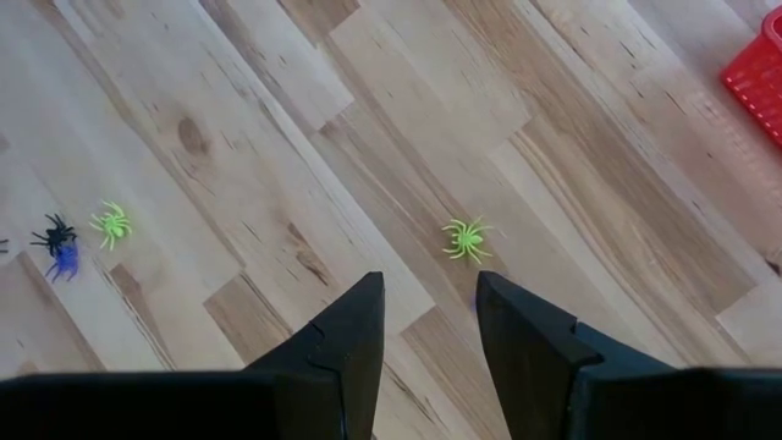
If the red basket located at (x=750, y=77) gets towed away from the middle of the image, which side goes first, left or right?
right
In the camera's view, shifting the gripper which way, left or right, would widen the sideways gap to the purple spider located at (x=66, y=258)?
right
